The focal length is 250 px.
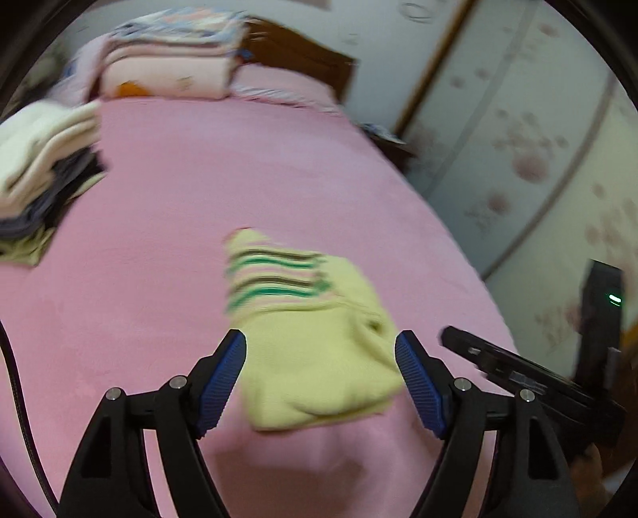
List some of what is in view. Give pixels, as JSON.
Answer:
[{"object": "folded yellow garment", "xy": [319, 351]}]

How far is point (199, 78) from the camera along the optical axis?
0.701m

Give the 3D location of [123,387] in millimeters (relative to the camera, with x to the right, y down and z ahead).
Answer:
(-189, 114, 163)

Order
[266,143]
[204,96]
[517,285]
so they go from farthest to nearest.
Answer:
[517,285] → [204,96] → [266,143]

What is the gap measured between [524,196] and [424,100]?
1207 millimetres

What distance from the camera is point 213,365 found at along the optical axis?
0.271ft

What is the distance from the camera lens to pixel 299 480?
16.9 centimetres

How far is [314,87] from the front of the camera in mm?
1142

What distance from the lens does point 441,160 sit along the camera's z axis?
139.3 centimetres

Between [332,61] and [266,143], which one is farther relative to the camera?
[332,61]

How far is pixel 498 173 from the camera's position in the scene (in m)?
0.983

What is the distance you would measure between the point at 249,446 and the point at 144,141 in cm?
69.0

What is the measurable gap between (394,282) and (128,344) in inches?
15.88

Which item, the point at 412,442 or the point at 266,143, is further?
the point at 266,143

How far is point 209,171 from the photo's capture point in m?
0.451

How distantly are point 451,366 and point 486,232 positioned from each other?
1.086 metres

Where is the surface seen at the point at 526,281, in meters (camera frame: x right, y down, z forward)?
(0.970, 0.053, 0.840)

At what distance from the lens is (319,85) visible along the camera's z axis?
3.881 ft
